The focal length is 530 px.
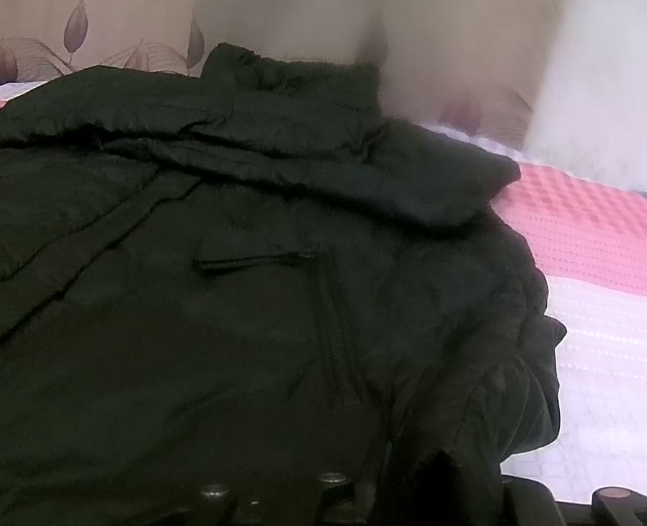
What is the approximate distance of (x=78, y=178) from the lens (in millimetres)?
411

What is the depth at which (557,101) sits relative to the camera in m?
0.66

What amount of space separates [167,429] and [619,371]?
268 mm

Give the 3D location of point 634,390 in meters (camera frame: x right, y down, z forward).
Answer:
(0.187, 0.075, 0.280)

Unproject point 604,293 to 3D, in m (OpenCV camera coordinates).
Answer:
(0.221, 0.021, 0.385)

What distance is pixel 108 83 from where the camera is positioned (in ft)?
1.67

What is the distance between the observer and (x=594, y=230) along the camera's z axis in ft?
1.65

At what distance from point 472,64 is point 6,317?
0.62 m

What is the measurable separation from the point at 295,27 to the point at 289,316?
548mm

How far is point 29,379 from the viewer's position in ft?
0.70

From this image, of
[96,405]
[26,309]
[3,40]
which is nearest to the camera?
[96,405]

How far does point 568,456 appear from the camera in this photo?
9.14 inches

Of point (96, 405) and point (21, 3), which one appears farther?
point (21, 3)

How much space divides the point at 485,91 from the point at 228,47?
0.35 meters

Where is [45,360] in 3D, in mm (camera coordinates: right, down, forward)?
(-133, 41, 226)

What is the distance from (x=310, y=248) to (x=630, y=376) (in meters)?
0.22

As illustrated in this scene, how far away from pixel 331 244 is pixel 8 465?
9.69 inches

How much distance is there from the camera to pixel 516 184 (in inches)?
23.15

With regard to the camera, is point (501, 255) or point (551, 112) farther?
point (551, 112)

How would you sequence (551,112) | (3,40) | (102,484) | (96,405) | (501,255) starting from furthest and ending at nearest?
(3,40)
(551,112)
(501,255)
(96,405)
(102,484)

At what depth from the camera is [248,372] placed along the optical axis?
0.780ft

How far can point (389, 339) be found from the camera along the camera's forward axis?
26.6cm

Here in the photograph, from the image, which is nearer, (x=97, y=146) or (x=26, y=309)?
(x=26, y=309)
